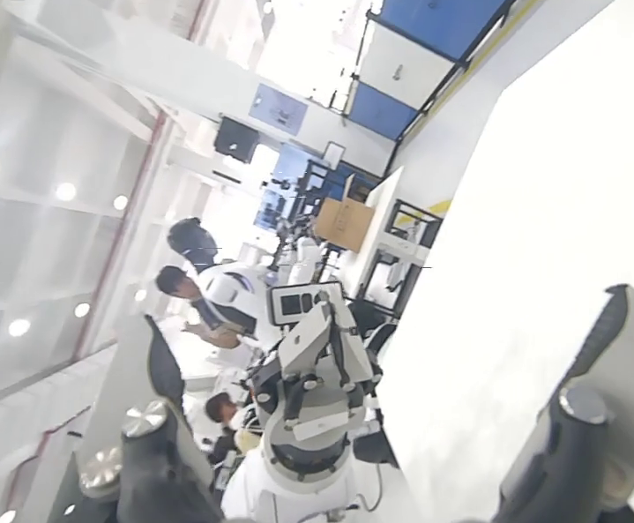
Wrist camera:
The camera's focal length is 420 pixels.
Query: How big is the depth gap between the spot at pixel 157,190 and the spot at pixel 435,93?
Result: Approximately 1.97 meters.
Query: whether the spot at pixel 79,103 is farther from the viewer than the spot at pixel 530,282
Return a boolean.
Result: True
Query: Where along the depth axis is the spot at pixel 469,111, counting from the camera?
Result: The spot at pixel 469,111 sits about 2.79 meters away.
